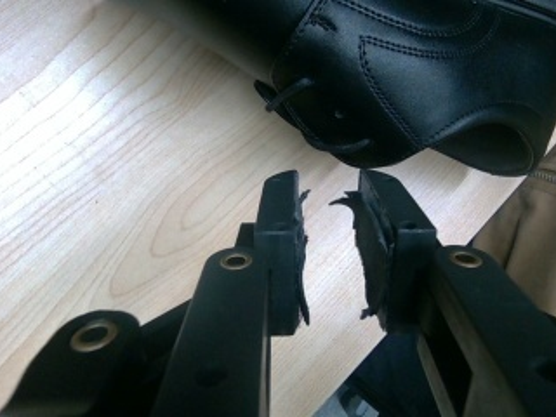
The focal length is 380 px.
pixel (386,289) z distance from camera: 85 mm
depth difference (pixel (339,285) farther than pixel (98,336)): 160 mm
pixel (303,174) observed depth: 222 mm
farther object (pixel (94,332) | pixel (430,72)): Pixel (430,72)
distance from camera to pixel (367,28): 134 mm
